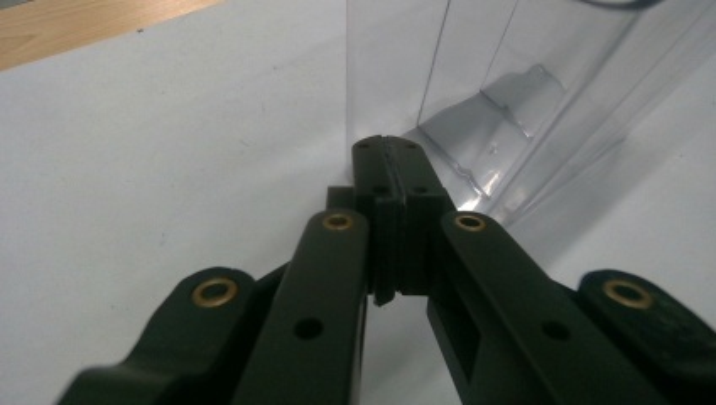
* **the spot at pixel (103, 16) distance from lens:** 23.2 centimetres
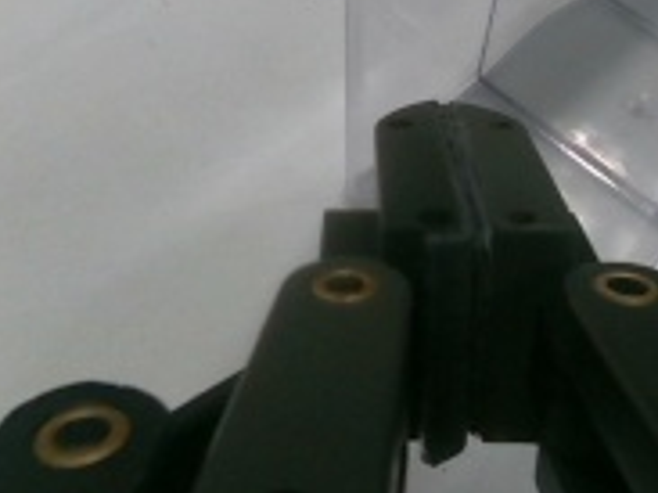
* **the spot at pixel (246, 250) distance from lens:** 14.5 centimetres
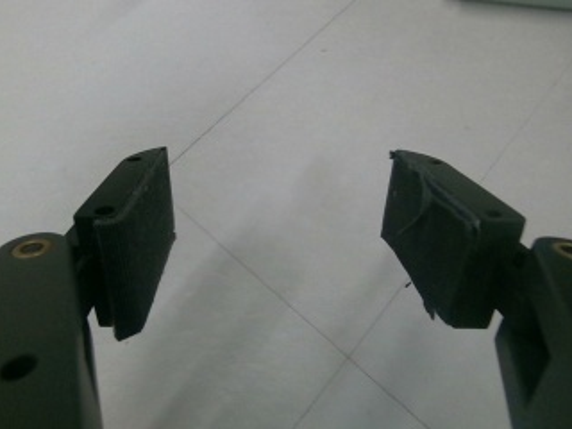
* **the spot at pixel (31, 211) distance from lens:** 13.6 centimetres
